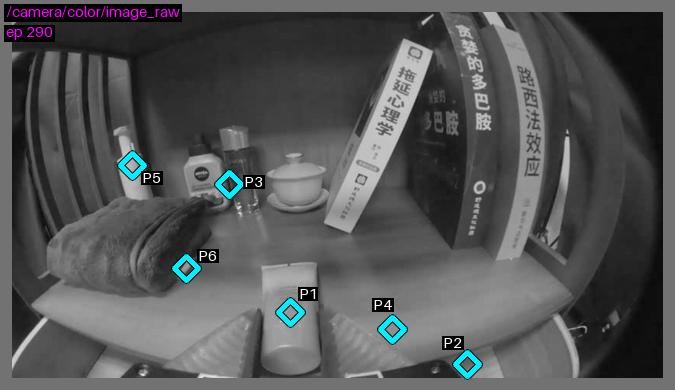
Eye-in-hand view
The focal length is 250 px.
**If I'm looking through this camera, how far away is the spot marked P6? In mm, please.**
202

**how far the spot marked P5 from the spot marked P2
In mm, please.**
472

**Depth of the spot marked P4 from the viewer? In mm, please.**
140

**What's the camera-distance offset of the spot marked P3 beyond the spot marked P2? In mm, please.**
280

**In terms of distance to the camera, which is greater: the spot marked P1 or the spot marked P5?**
spot marked P5

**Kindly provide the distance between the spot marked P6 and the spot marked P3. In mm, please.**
211

